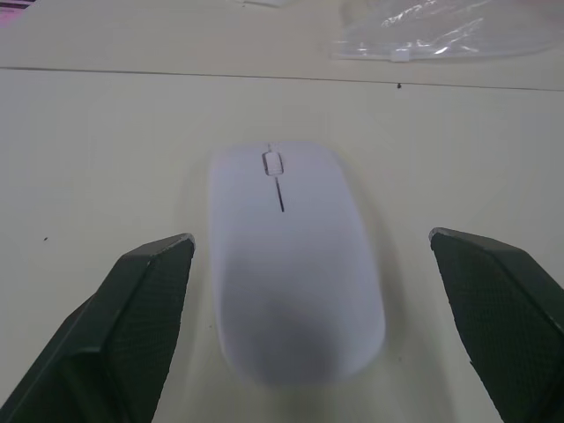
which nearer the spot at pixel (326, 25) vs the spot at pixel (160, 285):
the spot at pixel (160, 285)
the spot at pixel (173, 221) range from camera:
6.0 in
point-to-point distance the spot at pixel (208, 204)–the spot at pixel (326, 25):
8.0 in
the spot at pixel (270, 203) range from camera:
5.4 in
